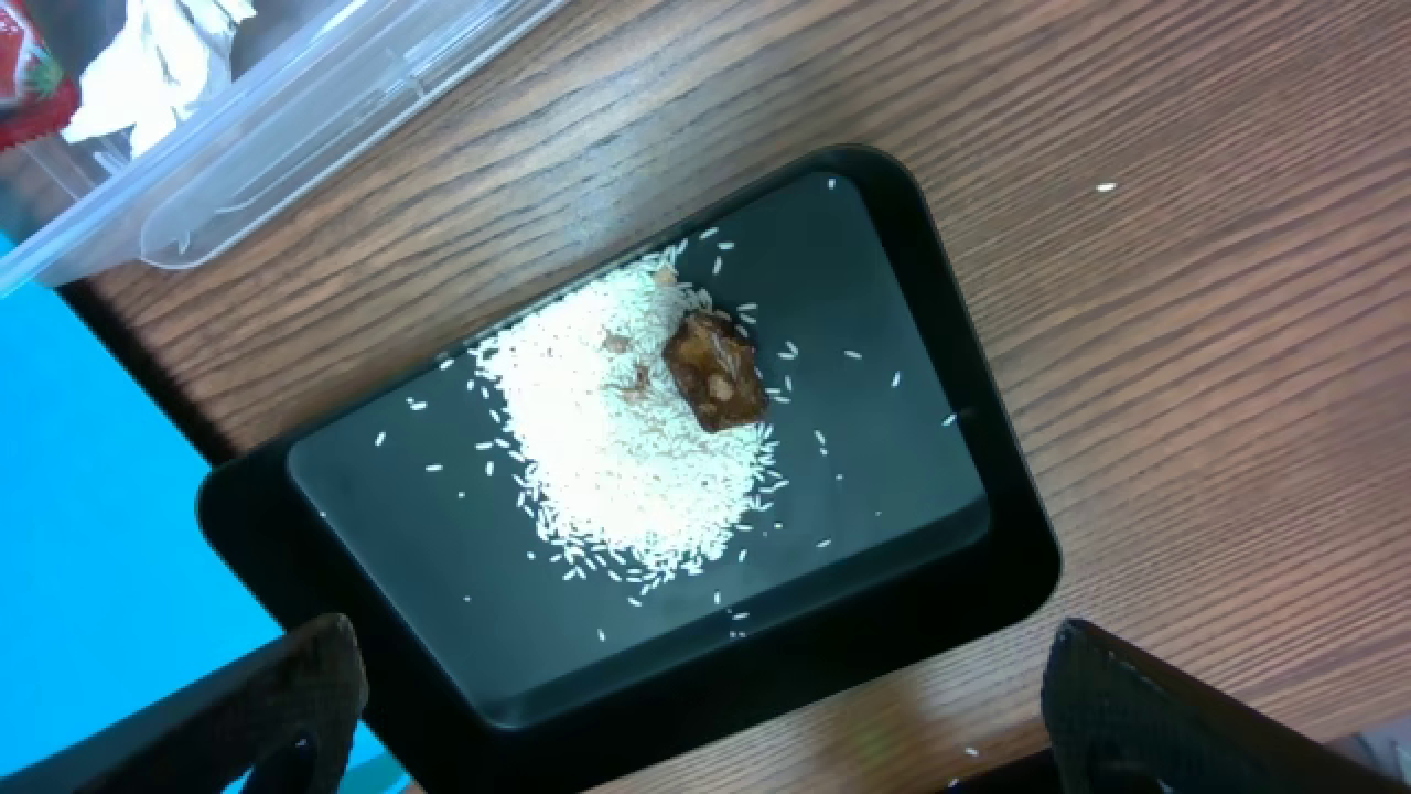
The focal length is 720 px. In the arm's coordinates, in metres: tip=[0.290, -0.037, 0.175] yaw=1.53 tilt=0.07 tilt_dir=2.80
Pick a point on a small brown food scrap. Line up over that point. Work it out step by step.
Small brown food scrap: at (708, 353)
Where the gripper would land: (692, 326)
Offset right in the image ≈ 0.006 m
Offset up in the image ≈ -0.009 m
Image right, in the arm's axes = (cos(yaw), sin(yaw)) = (cos(1.53), sin(1.53)) = (0.041, 0.999)
Image up, in the arm's axes = (-sin(yaw), cos(yaw)) = (-0.999, 0.041)
Move = offset right · image right + offset up · image up = 0.006 · (0.041, 0.999) + (-0.009) · (-0.999, 0.041) = (0.009, 0.006) m
Target = tip + move = (0.290, -0.037) + (0.009, 0.006) = (0.299, -0.031) m
Distance to move = √(0.009² + 0.006²) = 0.011 m
Already lined up (within 0.02 m)? 0.011 < 0.02, so yes
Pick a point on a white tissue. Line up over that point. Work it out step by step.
White tissue: at (159, 69)
Where the gripper would land: (692, 326)
Offset right in the image ≈ -0.161 m
Offset up in the image ≈ 0.080 m
Image right, in the arm's axes = (cos(yaw), sin(yaw)) = (cos(1.53), sin(1.53)) = (0.041, 0.999)
Image up, in the arm's axes = (-sin(yaw), cos(yaw)) = (-0.999, 0.041)
Move = offset right · image right + offset up · image up = -0.161 · (0.041, 0.999) + 0.080 · (-0.999, 0.041) = (-0.087, -0.158) m
Target = tip + move = (0.290, -0.037) + (-0.087, -0.158) = (0.203, -0.195) m
Distance to move = √((-0.087)² + (-0.158)²) = 0.180 m
Already lined up (within 0.02 m)? 0.180 ≥ 0.02, so no
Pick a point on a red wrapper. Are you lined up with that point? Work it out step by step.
Red wrapper: at (56, 95)
Where the gripper would land: (692, 326)
Offset right in the image ≈ -0.196 m
Offset up in the image ≈ 0.073 m
Image right, in the arm's axes = (cos(yaw), sin(yaw)) = (cos(1.53), sin(1.53)) = (0.041, 0.999)
Image up, in the arm's axes = (-sin(yaw), cos(yaw)) = (-0.999, 0.041)
Move = offset right · image right + offset up · image up = -0.196 · (0.041, 0.999) + 0.073 · (-0.999, 0.041) = (-0.081, -0.193) m
Target = tip + move = (0.290, -0.037) + (-0.081, -0.193) = (0.209, -0.230) m
Distance to move = √((-0.081)² + (-0.193)²) = 0.209 m
Lined up (within 0.02 m)? 0.209 ≥ 0.02, so no
